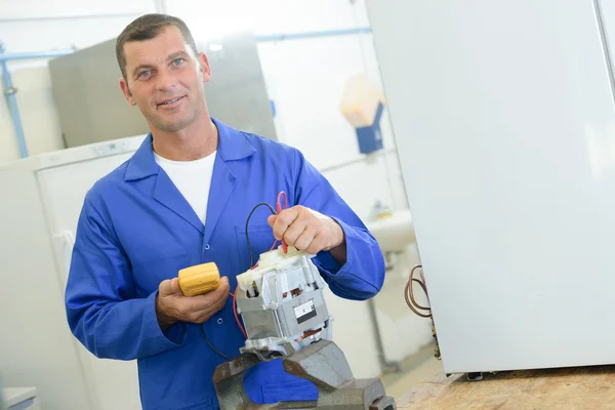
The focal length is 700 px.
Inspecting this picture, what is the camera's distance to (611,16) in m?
1.15

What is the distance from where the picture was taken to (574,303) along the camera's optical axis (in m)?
1.25

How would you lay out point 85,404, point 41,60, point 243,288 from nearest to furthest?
point 243,288
point 85,404
point 41,60

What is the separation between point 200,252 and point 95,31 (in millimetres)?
1832

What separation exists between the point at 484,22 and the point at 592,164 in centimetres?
32

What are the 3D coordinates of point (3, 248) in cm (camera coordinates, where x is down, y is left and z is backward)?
(15, 104, -239)

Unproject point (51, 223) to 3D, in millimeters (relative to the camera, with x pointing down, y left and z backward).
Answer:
(61, 824, -2260)

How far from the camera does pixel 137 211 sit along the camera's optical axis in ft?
4.61

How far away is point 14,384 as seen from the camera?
2.47m

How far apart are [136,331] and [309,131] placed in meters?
2.63

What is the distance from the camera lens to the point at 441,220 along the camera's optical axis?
135 centimetres

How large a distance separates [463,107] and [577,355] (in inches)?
19.5

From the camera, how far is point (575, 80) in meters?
1.19

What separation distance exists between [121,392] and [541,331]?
150cm

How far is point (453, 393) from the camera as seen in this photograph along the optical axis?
1.35 meters

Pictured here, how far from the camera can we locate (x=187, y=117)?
140 centimetres

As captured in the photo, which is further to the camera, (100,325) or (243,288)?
(100,325)

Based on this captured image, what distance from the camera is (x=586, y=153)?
1198 mm

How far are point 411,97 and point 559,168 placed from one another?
31cm

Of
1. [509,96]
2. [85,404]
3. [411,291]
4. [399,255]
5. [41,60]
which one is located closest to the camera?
[509,96]

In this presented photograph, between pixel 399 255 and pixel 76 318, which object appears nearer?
pixel 76 318

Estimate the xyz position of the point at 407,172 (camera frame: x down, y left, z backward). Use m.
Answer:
(-0.06, -0.20, -1.37)

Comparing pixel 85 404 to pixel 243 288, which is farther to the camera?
pixel 85 404
